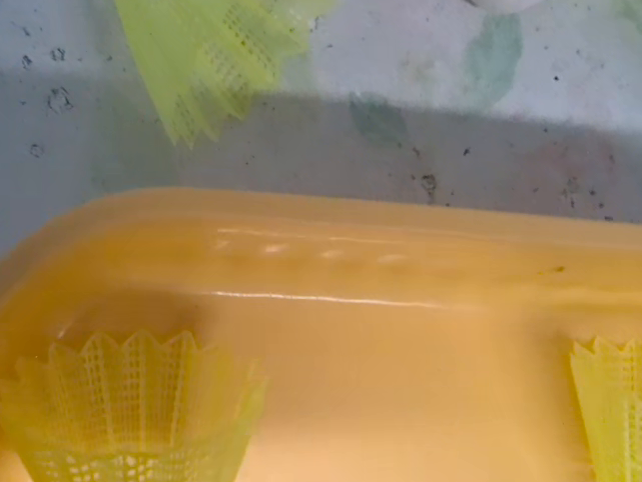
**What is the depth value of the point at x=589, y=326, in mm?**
225 mm.

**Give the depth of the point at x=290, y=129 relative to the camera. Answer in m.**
0.201 m.

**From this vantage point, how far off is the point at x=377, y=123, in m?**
0.210 m.

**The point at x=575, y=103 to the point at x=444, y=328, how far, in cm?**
7.9 cm.

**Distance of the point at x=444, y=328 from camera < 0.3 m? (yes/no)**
Yes.

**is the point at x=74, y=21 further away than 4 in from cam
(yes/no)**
Yes.

